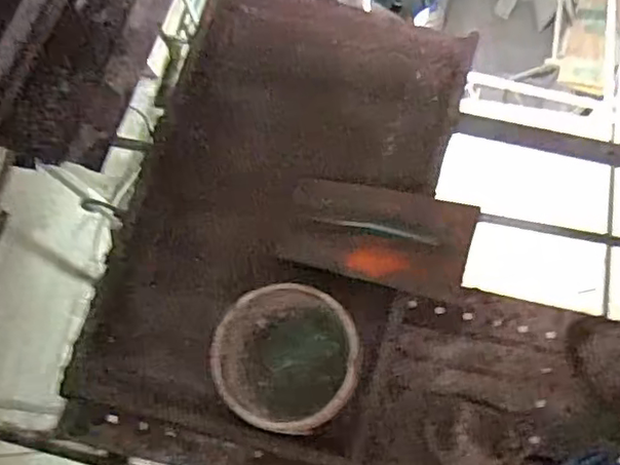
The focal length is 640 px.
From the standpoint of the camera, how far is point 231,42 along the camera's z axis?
114.6 cm

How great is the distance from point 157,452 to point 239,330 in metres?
0.289

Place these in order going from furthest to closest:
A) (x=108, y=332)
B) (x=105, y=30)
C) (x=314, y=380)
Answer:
(x=105, y=30) → (x=108, y=332) → (x=314, y=380)

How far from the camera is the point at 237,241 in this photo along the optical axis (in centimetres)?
116.4

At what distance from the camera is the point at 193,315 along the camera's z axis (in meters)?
1.136

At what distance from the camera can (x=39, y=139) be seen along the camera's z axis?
3.942 ft

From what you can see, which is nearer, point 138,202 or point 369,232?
point 369,232

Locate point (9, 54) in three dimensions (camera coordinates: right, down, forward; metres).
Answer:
(-0.500, -0.298, 1.139)

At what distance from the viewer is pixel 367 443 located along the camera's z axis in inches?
40.84

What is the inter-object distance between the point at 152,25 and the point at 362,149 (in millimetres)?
466

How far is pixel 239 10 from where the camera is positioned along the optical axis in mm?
1133

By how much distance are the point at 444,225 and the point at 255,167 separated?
38.0 cm

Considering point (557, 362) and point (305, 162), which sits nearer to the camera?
point (557, 362)

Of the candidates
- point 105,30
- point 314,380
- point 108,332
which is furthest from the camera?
point 105,30

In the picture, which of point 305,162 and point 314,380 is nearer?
point 314,380

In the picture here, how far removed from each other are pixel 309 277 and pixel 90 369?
370mm

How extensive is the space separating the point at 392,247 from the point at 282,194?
10.61 inches

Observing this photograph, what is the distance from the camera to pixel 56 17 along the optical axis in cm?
116.4

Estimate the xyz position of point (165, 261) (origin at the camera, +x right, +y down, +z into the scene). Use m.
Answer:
(-0.248, 0.050, 1.147)

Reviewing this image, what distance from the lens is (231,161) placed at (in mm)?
1178

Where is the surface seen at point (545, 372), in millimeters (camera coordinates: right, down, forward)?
(403, 240, 1060)

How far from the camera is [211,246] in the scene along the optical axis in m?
1.154

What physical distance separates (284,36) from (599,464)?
866 mm
